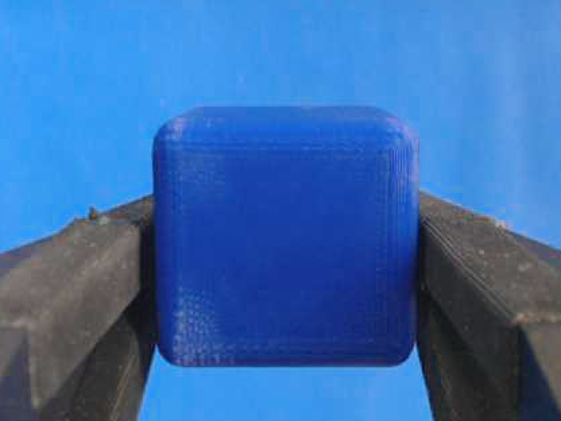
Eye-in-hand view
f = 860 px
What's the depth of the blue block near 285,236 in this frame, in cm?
13.3 cm.

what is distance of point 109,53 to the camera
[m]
0.349 m.

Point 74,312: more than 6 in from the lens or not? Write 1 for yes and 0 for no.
0

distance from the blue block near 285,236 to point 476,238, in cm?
2.9 cm.

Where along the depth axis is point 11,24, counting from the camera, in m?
0.347 m.

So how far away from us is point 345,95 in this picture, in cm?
35.1 cm.

